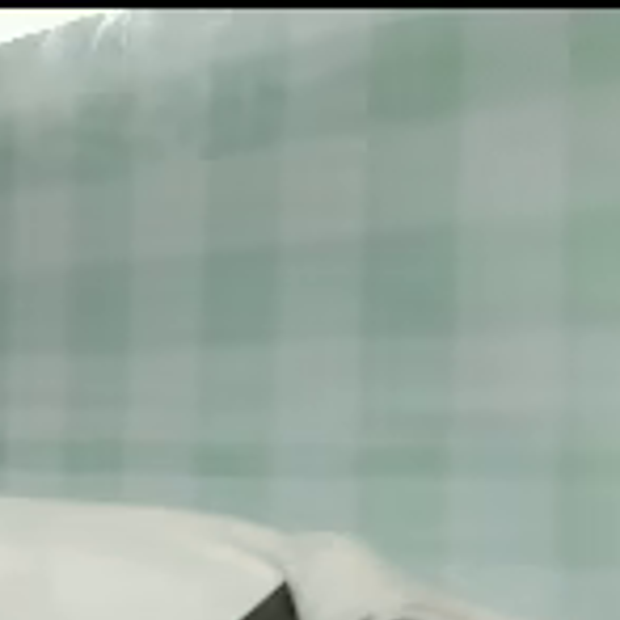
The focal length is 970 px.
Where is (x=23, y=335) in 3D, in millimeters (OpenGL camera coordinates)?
(-142, -13, -481)

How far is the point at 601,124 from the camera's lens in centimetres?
35.8

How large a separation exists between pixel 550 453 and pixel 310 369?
4.21 inches

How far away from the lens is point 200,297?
1.422 feet

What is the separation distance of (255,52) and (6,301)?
0.17m

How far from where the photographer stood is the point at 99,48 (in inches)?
18.95

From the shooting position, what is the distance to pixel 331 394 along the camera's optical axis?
39.5 cm

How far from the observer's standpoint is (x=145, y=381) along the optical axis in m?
0.44

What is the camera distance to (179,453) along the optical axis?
1.400 ft

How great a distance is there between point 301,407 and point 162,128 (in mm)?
150

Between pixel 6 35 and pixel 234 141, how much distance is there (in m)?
0.16

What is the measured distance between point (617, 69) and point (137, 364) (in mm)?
236

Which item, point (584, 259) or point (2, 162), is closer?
point (584, 259)

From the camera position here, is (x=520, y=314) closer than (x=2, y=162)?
Yes

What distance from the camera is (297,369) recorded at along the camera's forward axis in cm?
40.4

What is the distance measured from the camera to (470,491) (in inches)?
14.07

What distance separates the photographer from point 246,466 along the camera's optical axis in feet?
1.34

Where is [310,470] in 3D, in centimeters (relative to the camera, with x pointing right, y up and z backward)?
(0.0, -6.6, -39.4)

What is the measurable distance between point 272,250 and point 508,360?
0.12 m

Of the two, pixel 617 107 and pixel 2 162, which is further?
pixel 2 162

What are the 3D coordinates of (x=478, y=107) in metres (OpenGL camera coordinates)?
(0.065, 0.077, -0.383)
